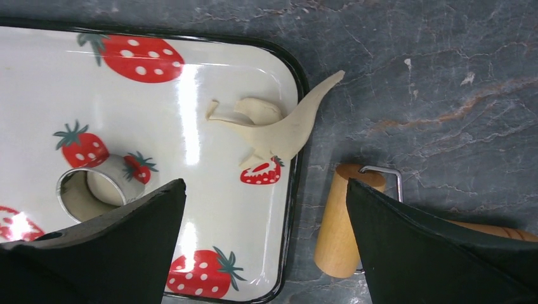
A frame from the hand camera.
[request] I want to know the distance between the gripper fingertips and the tray seen at <129, 107>. Measure in centimeters.
[reply] From the fingertips, the distance to the tray seen at <129, 107> comes to 15.4 centimeters.
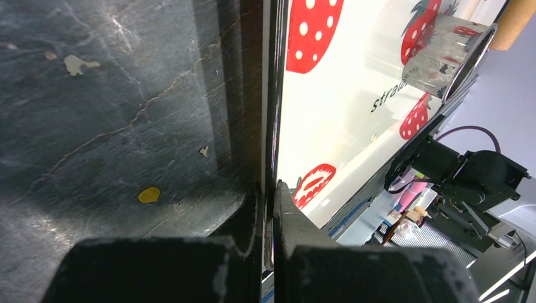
[request] I want to know the distance between the gripper fingertips and the wooden roller seen at <505, 35>. Measure in centimeters.
[reply] From the fingertips, the distance to the wooden roller seen at <505, 35> comes to 36.9 centimeters.
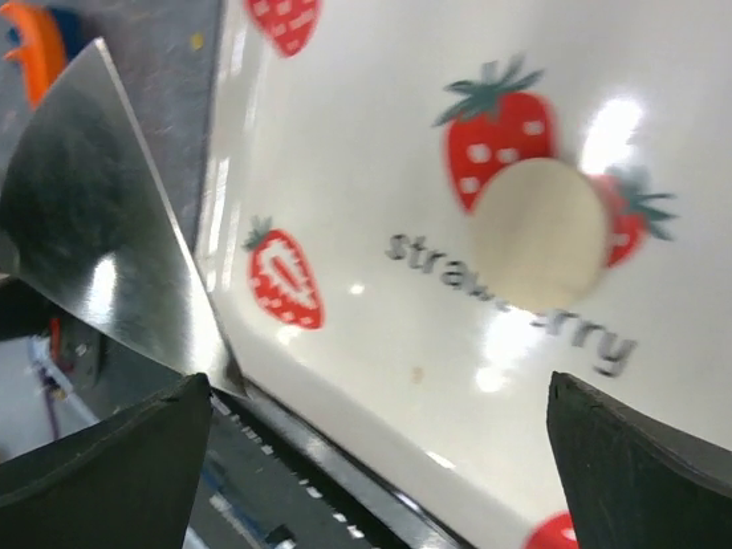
[request] I want to know the distance between the gripper fingertips and the metal scraper seen at <86, 218>. Measure in centimeters.
[reply] From the fingertips, the distance to the metal scraper seen at <86, 218> comes to 10.0 centimeters.
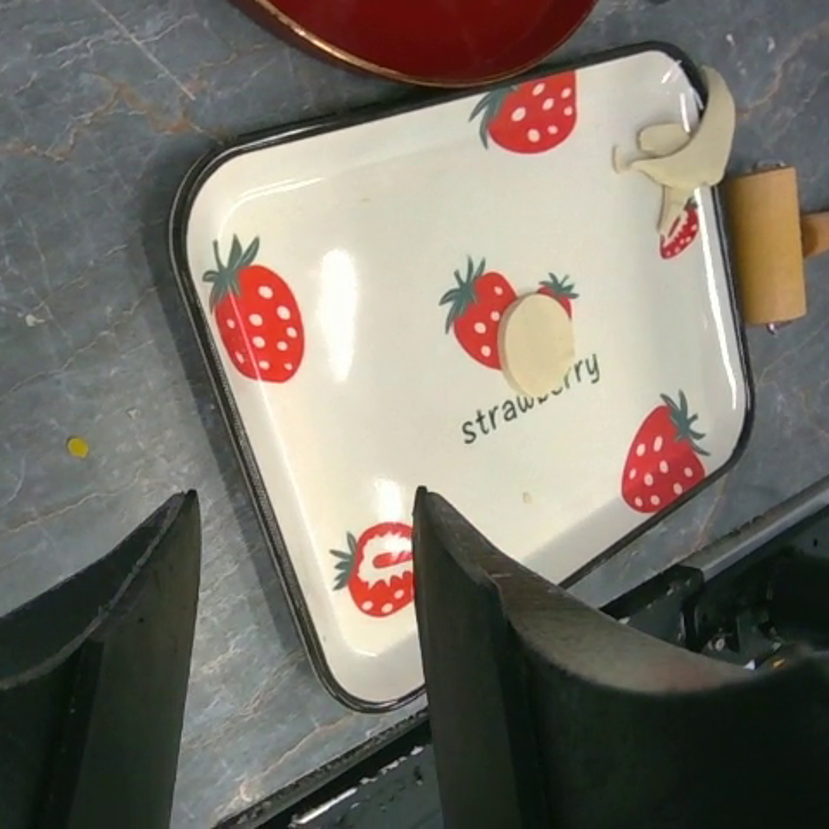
[request] I want to know the distance between the gripper fingertips and the wooden roller seen at <781, 237>. Measure in centimeters.
[reply] From the fingertips, the distance to the wooden roller seen at <781, 237> comes to 44.3 centimeters.
